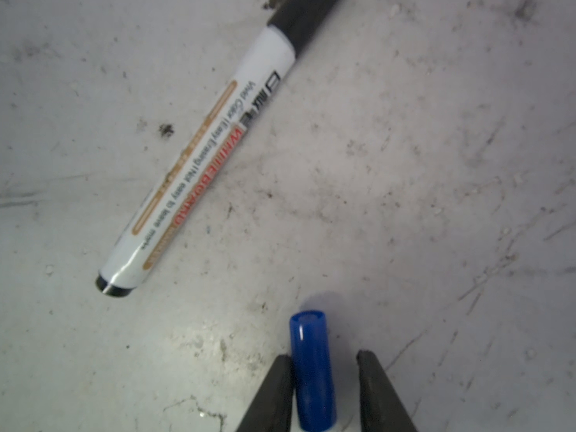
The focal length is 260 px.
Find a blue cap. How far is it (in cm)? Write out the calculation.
Pixel: (311, 338)
Endpoints: (294, 374), (331, 369)
Span in pixels = sqrt((331 - 294)^2 + (374 - 369)^2) = 37 px
Physical span: about 1.3 cm
Distance = focal length * physical span / span in pixels = 260 * 1.3 / 37 = 9.1 cm
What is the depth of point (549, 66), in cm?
9.1
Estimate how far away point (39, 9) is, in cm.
10.6
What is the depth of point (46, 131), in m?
0.106
